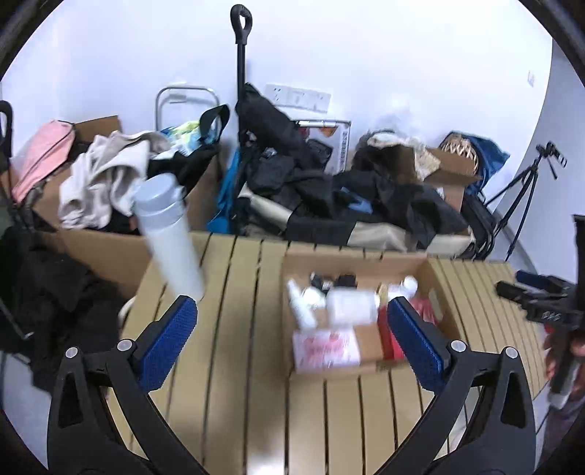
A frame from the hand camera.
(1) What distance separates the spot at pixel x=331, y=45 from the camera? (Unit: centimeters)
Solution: 57.6
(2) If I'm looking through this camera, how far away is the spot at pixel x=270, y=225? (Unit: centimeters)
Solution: 56.5
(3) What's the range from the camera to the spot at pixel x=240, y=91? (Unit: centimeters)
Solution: 53.3
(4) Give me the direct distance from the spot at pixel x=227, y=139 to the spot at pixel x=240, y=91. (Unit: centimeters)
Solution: 25.4
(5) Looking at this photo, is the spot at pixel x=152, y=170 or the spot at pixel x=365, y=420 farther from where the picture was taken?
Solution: spot at pixel x=152, y=170
